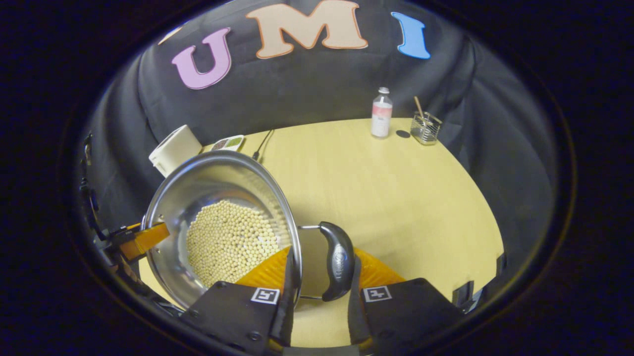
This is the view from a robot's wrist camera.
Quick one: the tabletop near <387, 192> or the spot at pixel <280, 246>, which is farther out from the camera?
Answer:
tabletop near <387, 192>
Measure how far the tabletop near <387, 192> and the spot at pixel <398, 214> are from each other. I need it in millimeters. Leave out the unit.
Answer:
70
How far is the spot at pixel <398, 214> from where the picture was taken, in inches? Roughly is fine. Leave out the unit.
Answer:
12
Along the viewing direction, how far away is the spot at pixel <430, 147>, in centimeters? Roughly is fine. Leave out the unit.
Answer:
45
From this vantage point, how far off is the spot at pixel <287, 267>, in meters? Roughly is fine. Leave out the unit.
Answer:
0.10
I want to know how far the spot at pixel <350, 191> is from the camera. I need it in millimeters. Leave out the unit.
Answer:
361
